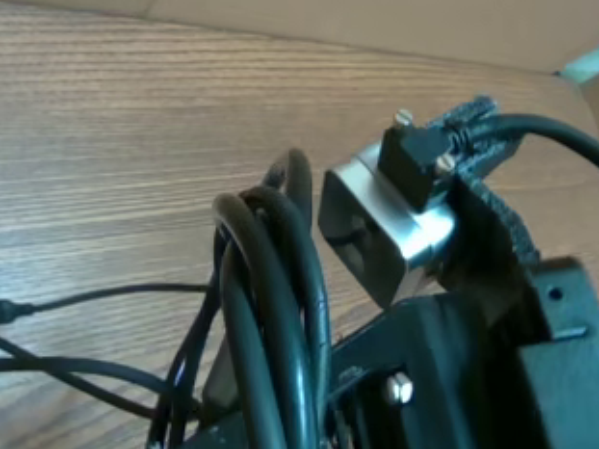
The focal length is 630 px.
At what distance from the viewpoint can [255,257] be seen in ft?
0.266

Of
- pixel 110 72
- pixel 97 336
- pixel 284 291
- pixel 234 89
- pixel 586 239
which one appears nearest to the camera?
pixel 284 291

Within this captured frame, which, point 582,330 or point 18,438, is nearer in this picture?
point 582,330

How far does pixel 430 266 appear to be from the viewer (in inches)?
7.27

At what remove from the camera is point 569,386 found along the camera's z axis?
120 mm

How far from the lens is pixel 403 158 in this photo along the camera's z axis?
17.7 cm

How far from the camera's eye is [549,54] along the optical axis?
0.866 metres

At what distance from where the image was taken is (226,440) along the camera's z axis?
0.449ft

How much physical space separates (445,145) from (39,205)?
11.45 inches

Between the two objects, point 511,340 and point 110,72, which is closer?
point 511,340

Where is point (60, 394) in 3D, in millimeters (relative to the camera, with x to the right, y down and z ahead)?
(-137, 97, 351)

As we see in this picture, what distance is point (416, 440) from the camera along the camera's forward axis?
130 mm

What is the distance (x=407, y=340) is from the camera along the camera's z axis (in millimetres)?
137

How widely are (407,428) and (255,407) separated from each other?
7.0cm

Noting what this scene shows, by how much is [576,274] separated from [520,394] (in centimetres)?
2.9

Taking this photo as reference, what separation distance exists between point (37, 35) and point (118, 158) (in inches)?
3.92

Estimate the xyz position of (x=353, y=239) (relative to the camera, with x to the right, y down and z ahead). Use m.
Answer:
(0.017, 0.005, 0.198)

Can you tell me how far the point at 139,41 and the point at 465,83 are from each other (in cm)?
43.0

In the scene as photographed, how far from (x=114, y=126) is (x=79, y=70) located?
45 mm

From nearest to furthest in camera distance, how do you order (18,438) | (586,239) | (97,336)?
1. (18,438)
2. (97,336)
3. (586,239)

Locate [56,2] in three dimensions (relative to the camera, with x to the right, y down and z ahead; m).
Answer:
(-0.171, -0.155, 0.447)

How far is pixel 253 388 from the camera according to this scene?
7.1 centimetres

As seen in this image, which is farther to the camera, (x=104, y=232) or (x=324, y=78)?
(x=324, y=78)
